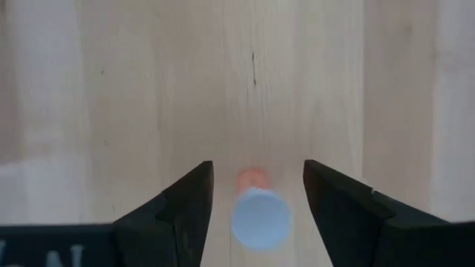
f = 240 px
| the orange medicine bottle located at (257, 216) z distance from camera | 105 millimetres |
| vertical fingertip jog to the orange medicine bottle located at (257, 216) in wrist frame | down 17 millimetres |
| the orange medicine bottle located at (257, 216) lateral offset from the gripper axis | left 2 millimetres |
